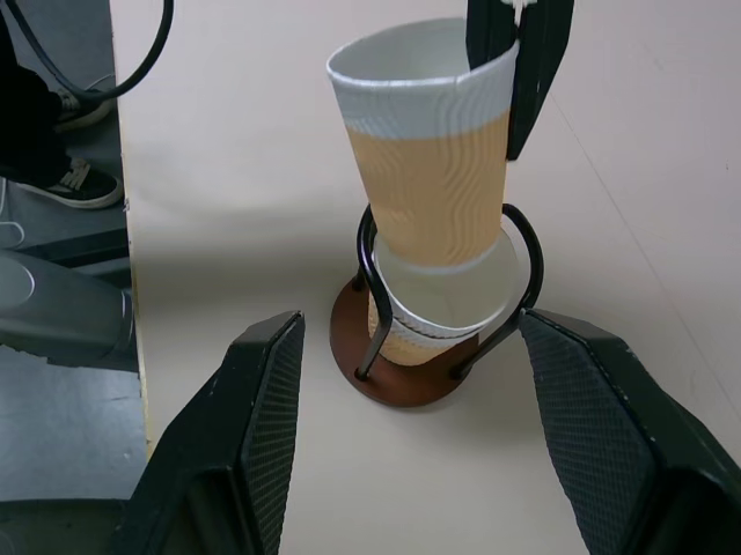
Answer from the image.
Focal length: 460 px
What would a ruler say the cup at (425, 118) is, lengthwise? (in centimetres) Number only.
8.8
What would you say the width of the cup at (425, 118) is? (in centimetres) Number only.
4.8
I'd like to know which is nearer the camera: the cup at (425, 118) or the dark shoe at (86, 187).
cup
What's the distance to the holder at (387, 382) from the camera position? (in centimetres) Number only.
31.0
